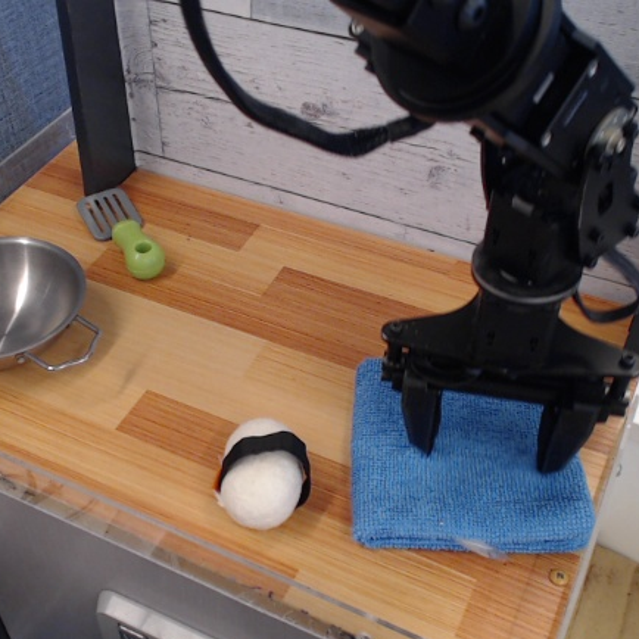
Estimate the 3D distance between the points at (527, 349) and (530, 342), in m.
0.004
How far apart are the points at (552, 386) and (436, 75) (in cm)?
19.0
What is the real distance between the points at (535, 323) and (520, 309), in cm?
0.9
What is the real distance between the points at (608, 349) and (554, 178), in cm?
8.6
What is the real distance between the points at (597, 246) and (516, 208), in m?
0.032
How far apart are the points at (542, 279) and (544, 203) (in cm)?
2.9
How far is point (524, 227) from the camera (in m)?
0.312
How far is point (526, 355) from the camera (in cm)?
35.4
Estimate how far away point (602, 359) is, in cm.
36.0
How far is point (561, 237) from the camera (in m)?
0.309
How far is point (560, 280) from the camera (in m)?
0.327
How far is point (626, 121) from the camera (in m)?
0.280
